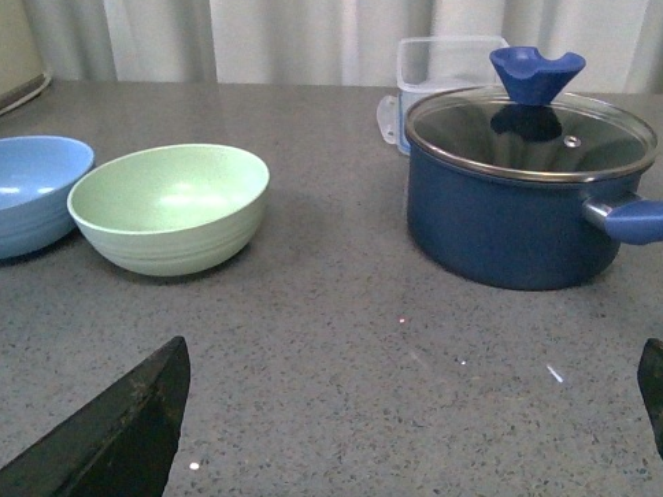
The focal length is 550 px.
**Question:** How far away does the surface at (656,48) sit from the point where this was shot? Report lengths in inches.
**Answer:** 27.8 inches

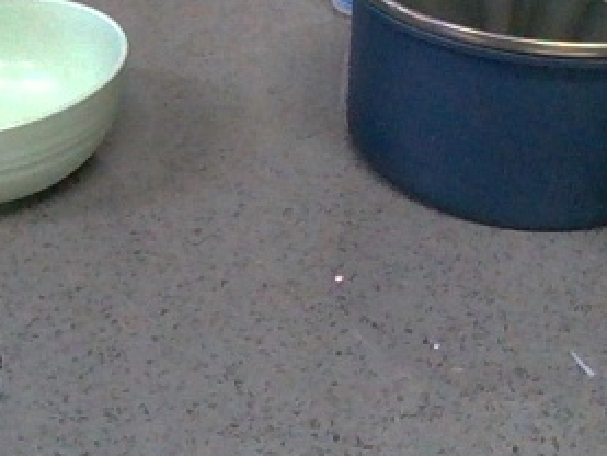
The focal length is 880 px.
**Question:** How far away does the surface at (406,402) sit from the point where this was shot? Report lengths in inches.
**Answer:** 11.9 inches

